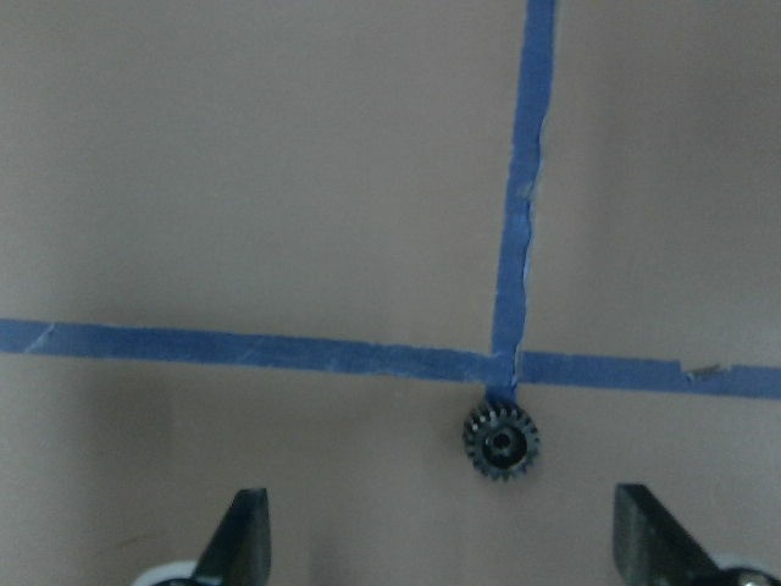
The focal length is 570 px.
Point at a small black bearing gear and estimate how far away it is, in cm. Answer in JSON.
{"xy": [500, 434], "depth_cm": 17.3}
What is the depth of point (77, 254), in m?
0.168
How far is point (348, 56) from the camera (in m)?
0.163
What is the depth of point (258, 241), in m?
0.168
